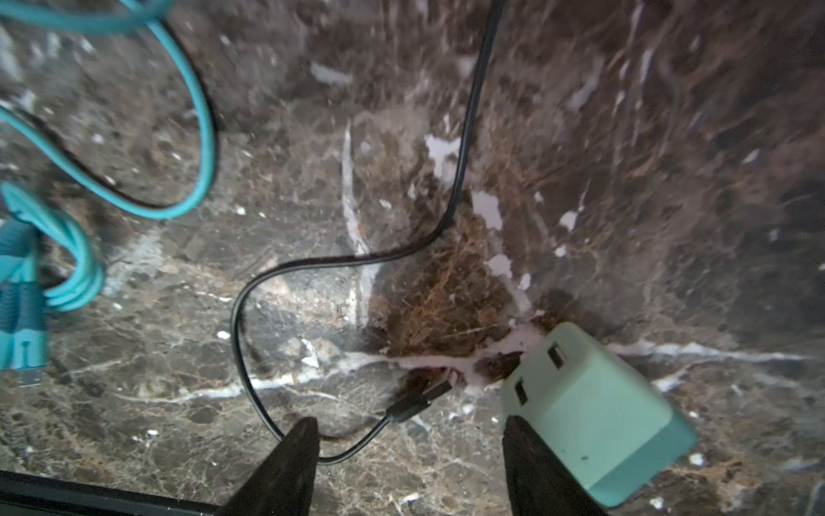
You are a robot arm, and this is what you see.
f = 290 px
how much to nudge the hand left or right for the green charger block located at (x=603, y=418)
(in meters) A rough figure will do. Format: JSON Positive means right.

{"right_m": 0.06}

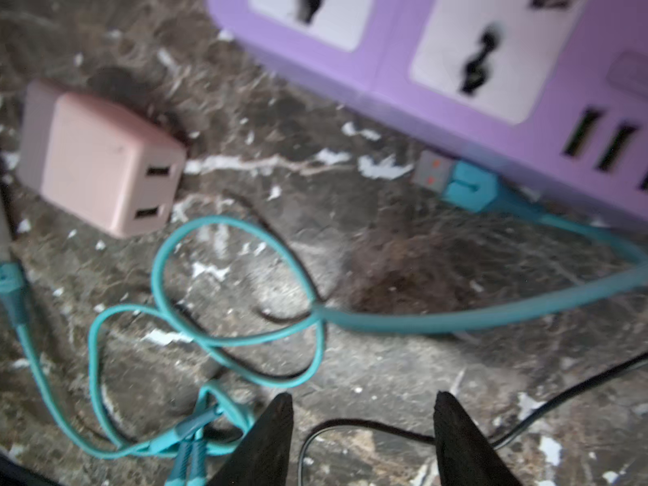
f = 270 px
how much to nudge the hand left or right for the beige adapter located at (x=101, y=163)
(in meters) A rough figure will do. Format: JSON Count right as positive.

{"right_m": -0.10}

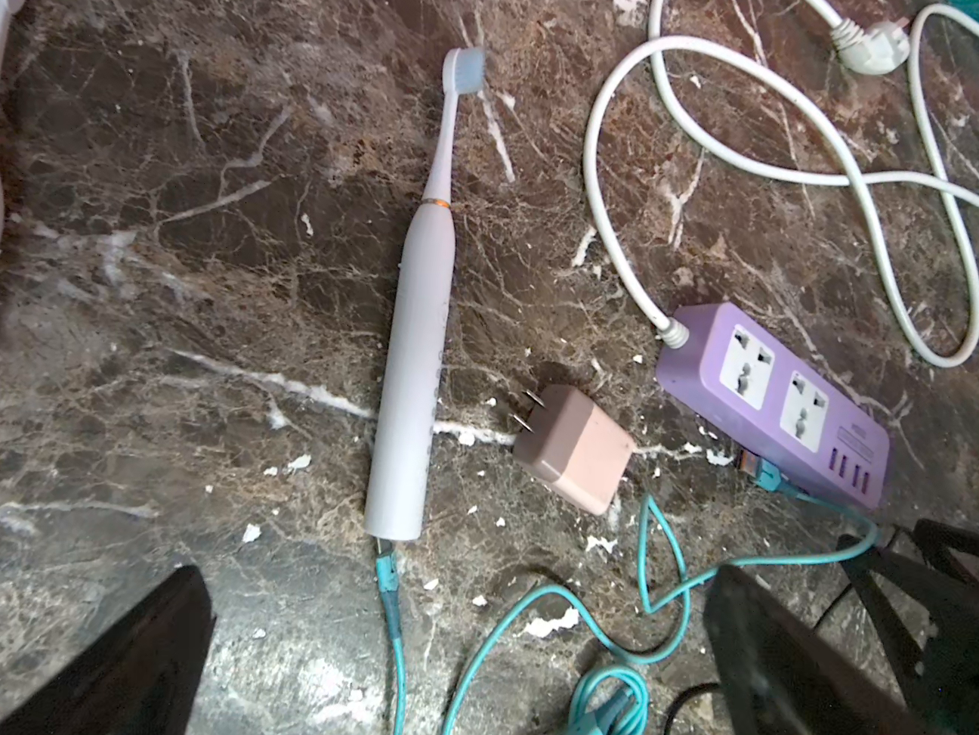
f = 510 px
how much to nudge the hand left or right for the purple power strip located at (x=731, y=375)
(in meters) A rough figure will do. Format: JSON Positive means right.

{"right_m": 0.15}

